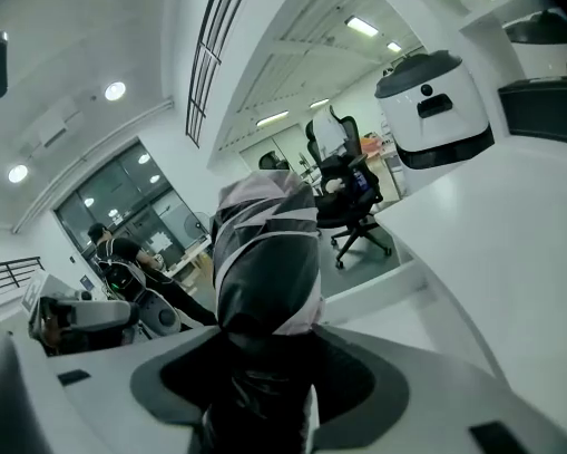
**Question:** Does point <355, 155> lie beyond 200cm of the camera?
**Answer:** no

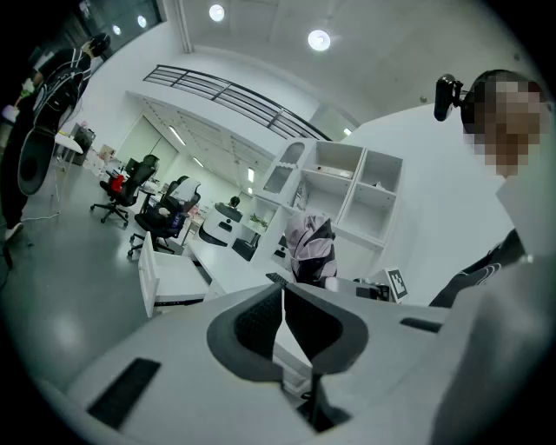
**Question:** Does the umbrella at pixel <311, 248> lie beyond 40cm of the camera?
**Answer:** no

